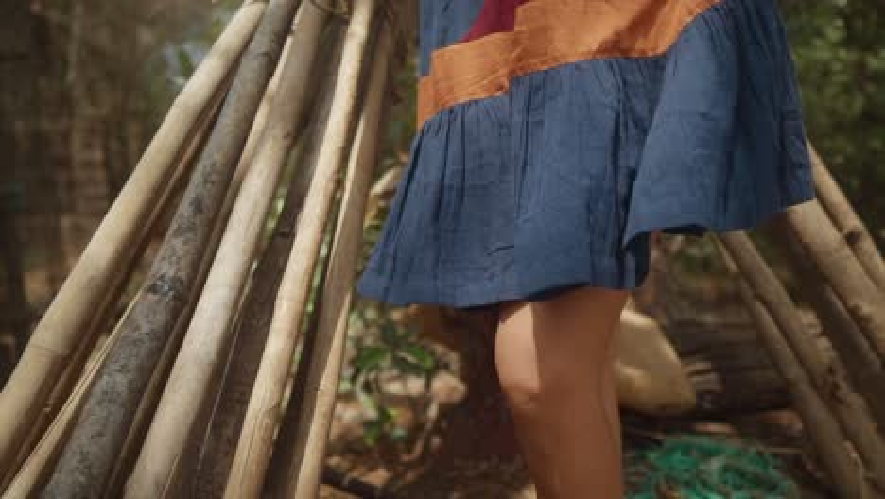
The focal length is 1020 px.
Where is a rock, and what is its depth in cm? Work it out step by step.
Location: (651, 369)
Edge pixels: (624, 310), (670, 414)
Size in pixels = sqrt((670 - 624)^2 + (414 - 310)^2) = 114 px
Physical size: about 15.0 cm
Distance from the camera = focal length * physical size / size in pixels = 1020 * 15.0 / 114 = 134.2 cm
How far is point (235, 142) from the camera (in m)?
1.024
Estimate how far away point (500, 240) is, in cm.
87.1
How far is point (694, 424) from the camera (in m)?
1.393
